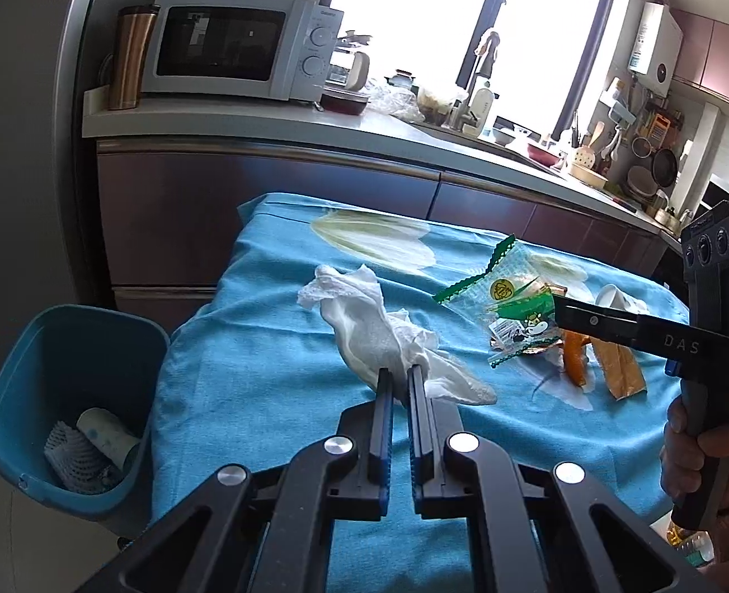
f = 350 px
(1) At which pixel can you see a blue tablecloth, and how far away, in mm?
Solution: (258, 352), 234 mm
(2) What margin of depth does the surface at (232, 345) have over the surface at (499, 480), in mm? Number only.
Solution: 170
(3) What's the distance from my viewpoint to the crumpled white tissue located at (375, 330), in mm? Number only.
Solution: 130
(4) Give a pixel on a kitchen counter, and its distance along the optical axis in mm.
Solution: (370, 128), 651 mm
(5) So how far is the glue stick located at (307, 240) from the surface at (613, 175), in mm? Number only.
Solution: no glue stick in view
